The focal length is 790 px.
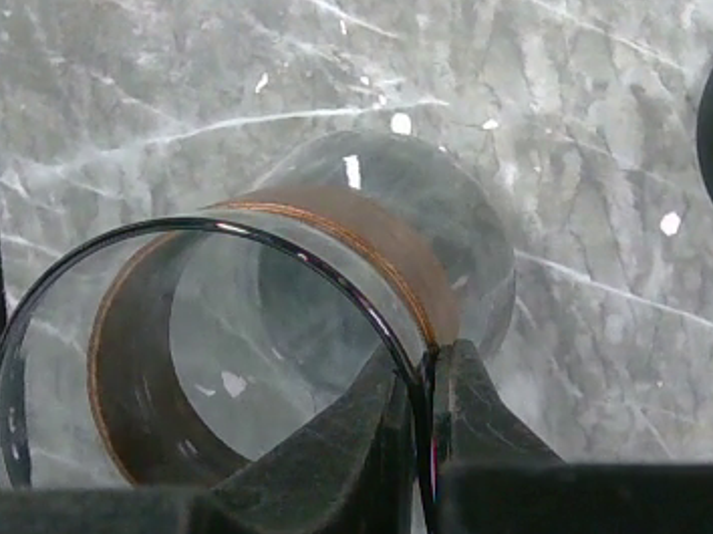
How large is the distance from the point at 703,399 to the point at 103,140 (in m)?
0.220

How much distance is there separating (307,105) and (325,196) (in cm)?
9.7

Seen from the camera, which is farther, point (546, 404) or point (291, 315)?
point (546, 404)

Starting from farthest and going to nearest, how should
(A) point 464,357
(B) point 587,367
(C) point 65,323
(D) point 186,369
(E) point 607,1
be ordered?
(B) point 587,367
(E) point 607,1
(D) point 186,369
(C) point 65,323
(A) point 464,357

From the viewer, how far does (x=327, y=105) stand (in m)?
0.259

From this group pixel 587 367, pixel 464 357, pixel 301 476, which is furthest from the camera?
pixel 587 367

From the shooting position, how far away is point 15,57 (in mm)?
268

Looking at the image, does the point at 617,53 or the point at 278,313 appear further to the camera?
the point at 617,53

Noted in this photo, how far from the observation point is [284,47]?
0.258 meters

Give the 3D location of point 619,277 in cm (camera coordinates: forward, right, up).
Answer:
(25.8, 8.8, -0.3)

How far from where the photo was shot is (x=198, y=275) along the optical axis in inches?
6.89

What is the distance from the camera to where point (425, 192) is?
0.820 ft

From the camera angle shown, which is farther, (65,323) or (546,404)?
(546,404)

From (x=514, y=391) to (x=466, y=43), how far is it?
0.118 metres

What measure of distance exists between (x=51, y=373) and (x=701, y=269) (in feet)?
0.655

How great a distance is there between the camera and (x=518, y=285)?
0.861ft

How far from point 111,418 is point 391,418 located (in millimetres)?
80

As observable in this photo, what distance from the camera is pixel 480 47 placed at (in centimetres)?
25.0

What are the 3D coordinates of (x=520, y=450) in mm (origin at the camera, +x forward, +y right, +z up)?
(88, 19, -21)

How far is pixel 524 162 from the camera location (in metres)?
0.255

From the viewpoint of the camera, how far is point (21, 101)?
270 millimetres

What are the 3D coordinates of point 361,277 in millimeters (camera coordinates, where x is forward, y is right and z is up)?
(138, 1, -2)

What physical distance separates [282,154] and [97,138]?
0.060 meters
